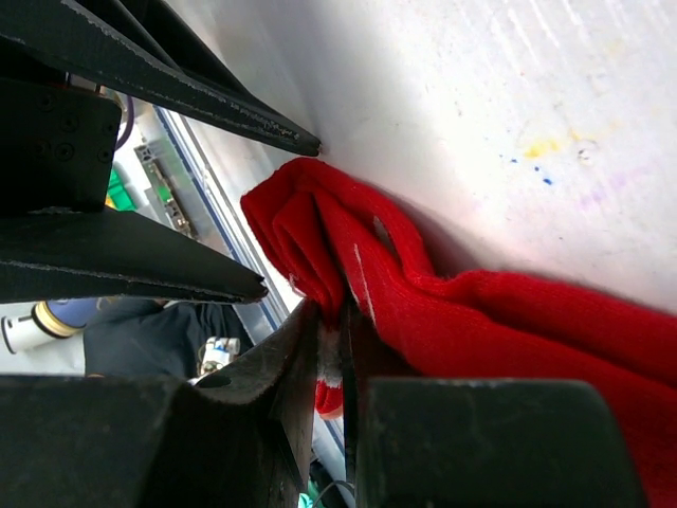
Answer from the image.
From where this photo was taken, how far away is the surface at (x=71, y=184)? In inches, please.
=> around 5.8 in
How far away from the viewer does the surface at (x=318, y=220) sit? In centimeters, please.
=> around 12.4 cm
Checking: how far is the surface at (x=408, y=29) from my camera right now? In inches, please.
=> around 2.6 in
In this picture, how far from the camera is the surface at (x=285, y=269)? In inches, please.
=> around 5.5 in
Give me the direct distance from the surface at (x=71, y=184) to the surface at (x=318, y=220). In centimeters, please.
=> around 9.5 cm
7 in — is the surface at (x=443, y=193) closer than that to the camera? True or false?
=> true
